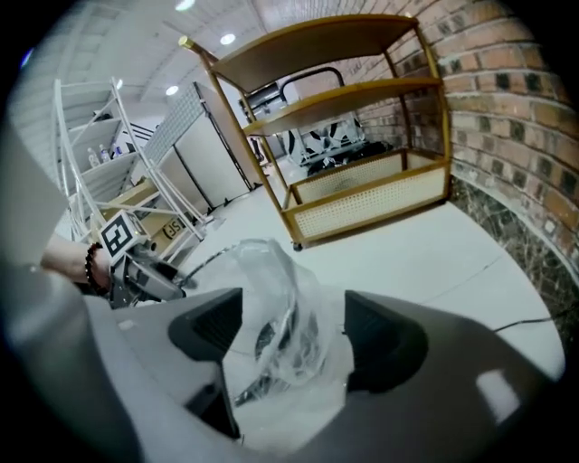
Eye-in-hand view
From the look of it, the spot at pixel [337, 218] is 44.4 cm from the camera.
The camera sees the spot at pixel [181, 154] at a depth of 164.8 cm.
The camera depth at the spot at pixel [270, 153] is 55.5 cm.
The distance from the camera to the spot at pixel [202, 146] is 156.3 cm.
